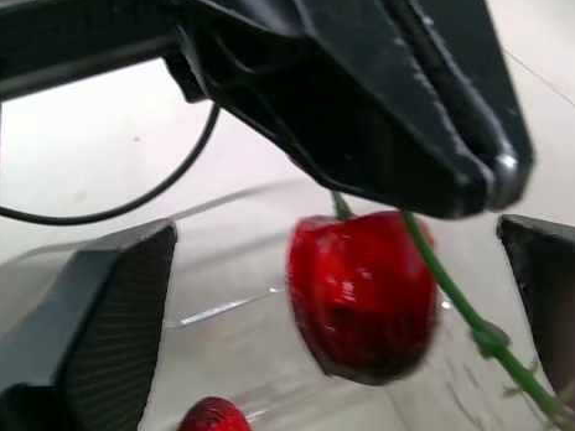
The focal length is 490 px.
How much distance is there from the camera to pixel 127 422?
73mm

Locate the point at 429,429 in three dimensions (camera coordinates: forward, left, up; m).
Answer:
(0.211, -0.061, -0.092)

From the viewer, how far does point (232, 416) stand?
8.26 inches

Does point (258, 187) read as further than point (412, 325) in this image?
Yes

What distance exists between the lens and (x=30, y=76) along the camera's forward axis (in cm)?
10.3

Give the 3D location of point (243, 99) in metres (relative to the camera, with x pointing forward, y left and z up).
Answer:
(0.083, 0.008, 0.020)

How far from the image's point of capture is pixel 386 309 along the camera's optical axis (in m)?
0.08

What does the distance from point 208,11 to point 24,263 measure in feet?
0.93

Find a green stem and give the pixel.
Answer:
(444, 279)

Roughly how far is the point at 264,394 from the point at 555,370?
172 millimetres

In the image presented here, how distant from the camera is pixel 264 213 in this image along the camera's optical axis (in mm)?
294

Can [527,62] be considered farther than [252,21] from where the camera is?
Yes

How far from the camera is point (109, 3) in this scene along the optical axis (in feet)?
0.34

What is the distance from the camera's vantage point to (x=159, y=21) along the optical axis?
108 mm

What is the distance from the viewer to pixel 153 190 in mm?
316

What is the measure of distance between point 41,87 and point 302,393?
17.7 cm

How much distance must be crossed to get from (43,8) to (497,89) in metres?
0.09

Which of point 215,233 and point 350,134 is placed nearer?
point 350,134
